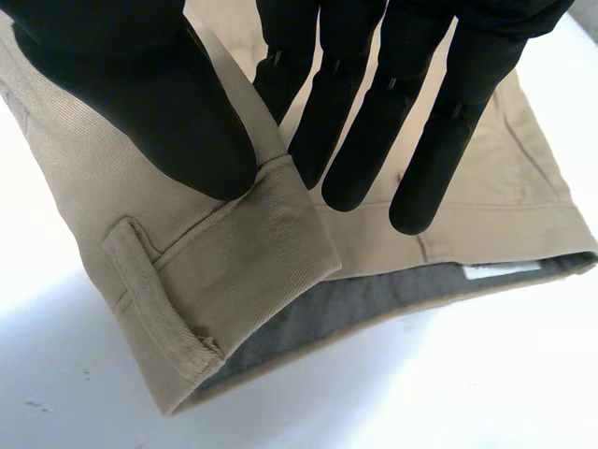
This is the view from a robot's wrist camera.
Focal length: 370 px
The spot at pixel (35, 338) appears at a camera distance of 13.5 centimeters.
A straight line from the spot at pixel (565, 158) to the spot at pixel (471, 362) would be 27.9 centimeters long.
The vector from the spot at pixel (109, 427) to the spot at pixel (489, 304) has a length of 21.4 centimeters.
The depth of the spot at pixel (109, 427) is 13.1 centimeters.
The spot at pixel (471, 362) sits 20.5 centimeters from the camera.
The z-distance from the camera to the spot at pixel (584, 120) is 42.1 centimeters.
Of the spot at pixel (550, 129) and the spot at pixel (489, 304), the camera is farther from the spot at pixel (550, 129).
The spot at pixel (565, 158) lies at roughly 36.9 centimeters from the camera.
